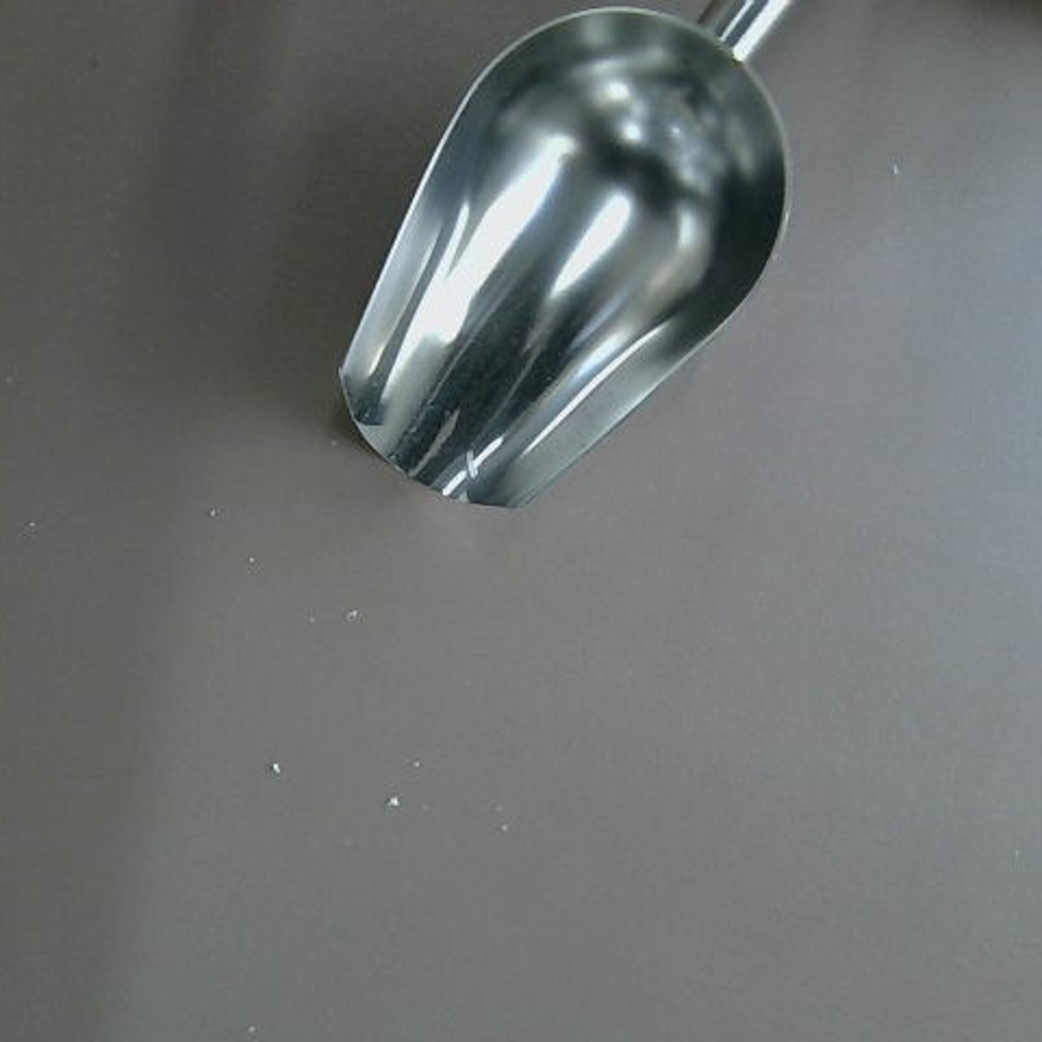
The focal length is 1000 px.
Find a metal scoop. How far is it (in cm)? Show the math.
Position in the image: (561, 263)
Edge pixels: (431, 157), (736, 309)
Size in the image = sqrt((736 - 431)^2 + (309 - 157)^2) = 341 px
Physical size: about 9.7 cm
Distance = focal length * physical size / size in the image = 1000 * 9.7 / 341 = 28.4 cm
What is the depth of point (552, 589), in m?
0.328
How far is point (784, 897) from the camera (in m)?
0.347
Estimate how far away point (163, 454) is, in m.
0.310
